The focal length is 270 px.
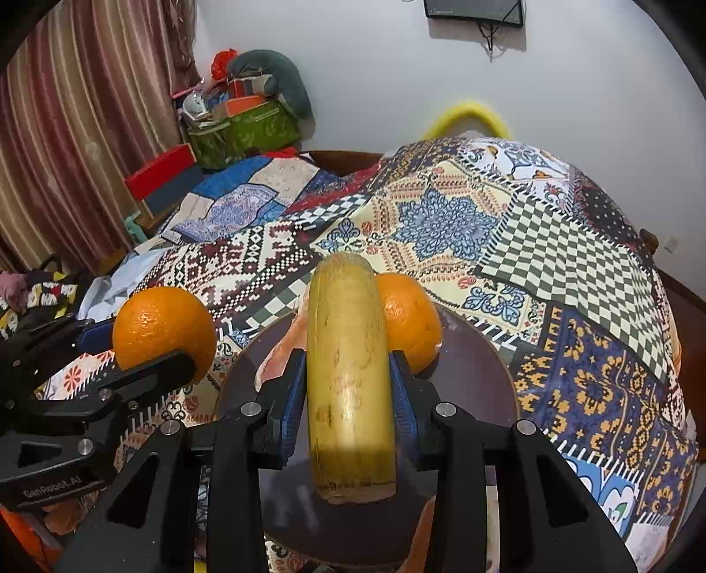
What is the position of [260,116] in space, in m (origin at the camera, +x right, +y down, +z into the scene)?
(-0.443, -0.930, 1.171)

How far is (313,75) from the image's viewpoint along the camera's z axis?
1.111 metres

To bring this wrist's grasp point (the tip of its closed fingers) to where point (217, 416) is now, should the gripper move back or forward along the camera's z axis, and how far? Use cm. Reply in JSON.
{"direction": "forward", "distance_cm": 2.7}

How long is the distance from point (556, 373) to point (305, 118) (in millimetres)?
1631

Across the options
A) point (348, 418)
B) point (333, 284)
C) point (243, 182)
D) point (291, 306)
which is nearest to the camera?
point (348, 418)

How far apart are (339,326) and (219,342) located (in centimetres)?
14.2

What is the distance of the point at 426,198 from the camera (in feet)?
1.063

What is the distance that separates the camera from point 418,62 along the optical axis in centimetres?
84.8

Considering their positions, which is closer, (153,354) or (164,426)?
(164,426)

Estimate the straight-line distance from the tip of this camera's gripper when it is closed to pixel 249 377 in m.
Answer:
0.088

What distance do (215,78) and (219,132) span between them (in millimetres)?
582

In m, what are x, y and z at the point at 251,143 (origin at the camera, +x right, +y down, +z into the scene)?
(-0.482, -0.767, 1.199)

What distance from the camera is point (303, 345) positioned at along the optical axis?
0.589 feet

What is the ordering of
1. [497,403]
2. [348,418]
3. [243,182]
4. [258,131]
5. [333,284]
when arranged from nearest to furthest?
[348,418], [333,284], [497,403], [243,182], [258,131]

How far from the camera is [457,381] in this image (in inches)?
6.35

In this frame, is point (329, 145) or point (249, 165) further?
point (329, 145)

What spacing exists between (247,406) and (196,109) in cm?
183.8

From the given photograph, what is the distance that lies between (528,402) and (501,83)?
1.226m

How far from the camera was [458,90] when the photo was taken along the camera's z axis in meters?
0.865

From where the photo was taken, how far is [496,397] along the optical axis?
144 mm

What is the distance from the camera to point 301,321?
0.194m

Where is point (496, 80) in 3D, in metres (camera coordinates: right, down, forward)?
(0.624, -0.875, 0.737)

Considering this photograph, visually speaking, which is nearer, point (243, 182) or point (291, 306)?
point (291, 306)

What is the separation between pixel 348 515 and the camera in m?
0.115

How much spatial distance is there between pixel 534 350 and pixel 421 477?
0.123 meters

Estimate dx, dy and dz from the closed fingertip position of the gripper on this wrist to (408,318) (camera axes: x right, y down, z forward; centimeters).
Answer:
(3.4, -2.2, 1.7)

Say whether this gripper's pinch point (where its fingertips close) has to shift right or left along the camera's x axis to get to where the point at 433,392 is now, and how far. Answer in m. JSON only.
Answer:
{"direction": "right", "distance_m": 0.029}
